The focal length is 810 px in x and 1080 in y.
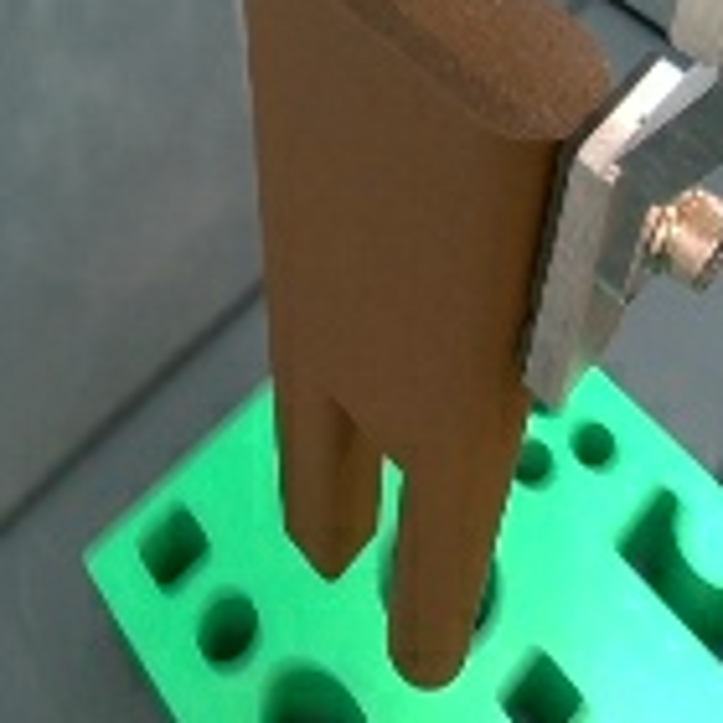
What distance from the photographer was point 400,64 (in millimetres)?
124

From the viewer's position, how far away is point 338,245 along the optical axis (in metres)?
0.160

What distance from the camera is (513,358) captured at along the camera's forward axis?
14.7 cm

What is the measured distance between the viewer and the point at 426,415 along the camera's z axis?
16.5cm

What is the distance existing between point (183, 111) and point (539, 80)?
1.222 feet

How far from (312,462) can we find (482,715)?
14.9cm

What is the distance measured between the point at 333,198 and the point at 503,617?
0.749 feet

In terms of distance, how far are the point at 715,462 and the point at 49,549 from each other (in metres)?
0.359

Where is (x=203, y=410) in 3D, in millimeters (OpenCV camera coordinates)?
(-90, 21, 461)

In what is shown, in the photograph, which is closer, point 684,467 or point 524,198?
point 524,198

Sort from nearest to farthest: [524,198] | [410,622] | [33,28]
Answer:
[524,198]
[410,622]
[33,28]

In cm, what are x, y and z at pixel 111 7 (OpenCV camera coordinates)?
(-13.5, -14.3, 43.5)

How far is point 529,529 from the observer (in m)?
0.366

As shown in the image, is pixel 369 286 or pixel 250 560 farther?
pixel 250 560

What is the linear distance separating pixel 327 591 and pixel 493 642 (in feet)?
0.237

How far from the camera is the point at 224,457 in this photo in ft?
1.262

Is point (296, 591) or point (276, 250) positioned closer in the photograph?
point (276, 250)

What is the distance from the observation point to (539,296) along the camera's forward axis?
134 millimetres

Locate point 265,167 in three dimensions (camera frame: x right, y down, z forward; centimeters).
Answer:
(-2.0, -3.0, 16.7)

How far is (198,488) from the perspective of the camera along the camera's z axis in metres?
0.377

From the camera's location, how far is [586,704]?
0.328 m

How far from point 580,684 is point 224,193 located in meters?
0.287

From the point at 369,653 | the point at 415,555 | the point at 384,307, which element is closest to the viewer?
the point at 384,307
